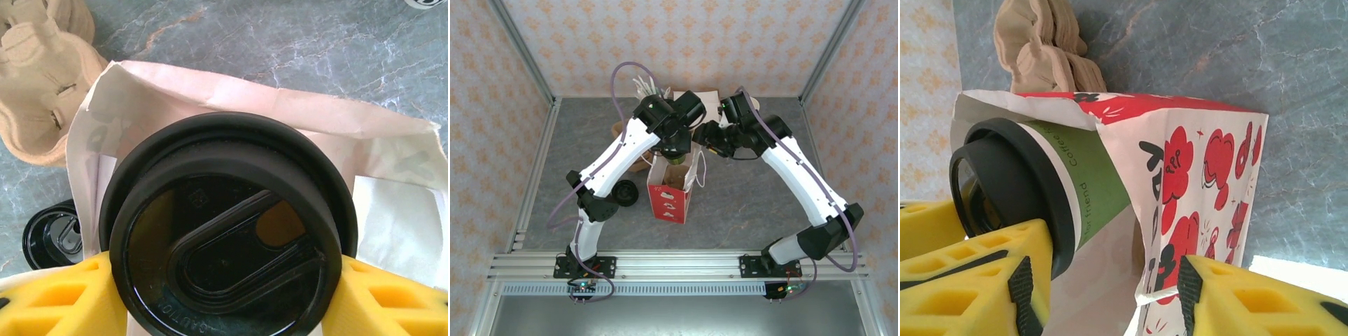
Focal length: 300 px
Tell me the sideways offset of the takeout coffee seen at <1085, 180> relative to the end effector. left 0.9 cm
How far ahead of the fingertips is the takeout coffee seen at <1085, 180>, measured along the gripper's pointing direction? 5.4 cm
